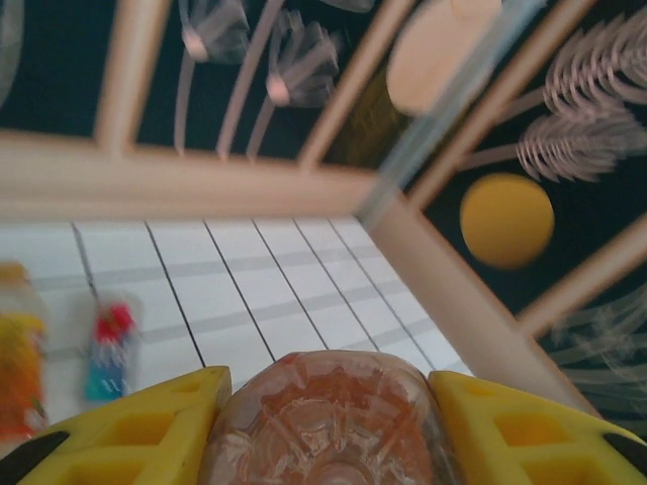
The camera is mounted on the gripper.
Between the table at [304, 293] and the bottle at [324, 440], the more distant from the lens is the table.
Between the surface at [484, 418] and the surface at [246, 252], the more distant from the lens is the surface at [246, 252].
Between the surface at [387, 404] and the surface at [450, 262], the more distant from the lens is the surface at [450, 262].
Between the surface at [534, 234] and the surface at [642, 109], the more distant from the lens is the surface at [534, 234].
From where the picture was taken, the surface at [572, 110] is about 680 mm away.
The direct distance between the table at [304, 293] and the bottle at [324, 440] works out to 621 mm.
